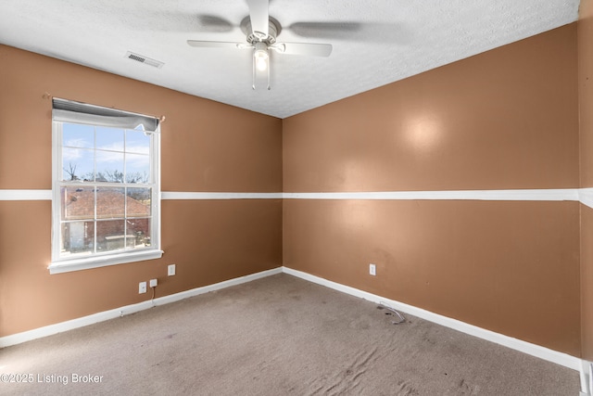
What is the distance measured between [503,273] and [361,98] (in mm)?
2340

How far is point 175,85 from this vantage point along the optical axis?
3.00m

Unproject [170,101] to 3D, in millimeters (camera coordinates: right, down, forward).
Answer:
(-1505, -1155, 3096)

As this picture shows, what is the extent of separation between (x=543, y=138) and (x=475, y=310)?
1549mm

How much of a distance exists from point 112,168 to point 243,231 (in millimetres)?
1757

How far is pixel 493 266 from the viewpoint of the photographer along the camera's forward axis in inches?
88.9

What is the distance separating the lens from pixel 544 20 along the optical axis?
6.22 ft

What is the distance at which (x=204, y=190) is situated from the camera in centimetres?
339

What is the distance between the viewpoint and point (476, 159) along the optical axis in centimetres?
234

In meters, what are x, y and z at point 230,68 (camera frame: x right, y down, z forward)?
(-0.66, -1.29, 2.57)

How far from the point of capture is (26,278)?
7.47 feet

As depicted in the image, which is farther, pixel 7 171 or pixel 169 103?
pixel 169 103

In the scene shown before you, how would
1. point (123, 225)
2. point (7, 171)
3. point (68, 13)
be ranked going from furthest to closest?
point (123, 225)
point (7, 171)
point (68, 13)

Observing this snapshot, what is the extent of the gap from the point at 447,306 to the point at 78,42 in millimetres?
4062

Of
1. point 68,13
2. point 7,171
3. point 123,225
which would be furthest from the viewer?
point 123,225

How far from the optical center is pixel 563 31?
194 cm

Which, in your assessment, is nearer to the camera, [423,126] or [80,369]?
[80,369]

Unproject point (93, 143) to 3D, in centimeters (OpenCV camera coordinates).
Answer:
(-210, -56, 266)

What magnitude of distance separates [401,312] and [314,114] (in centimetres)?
281

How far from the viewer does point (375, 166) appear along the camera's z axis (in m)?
3.12

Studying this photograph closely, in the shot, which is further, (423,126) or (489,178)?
(423,126)

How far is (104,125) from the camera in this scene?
105 inches

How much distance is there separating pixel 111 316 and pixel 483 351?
3485 mm
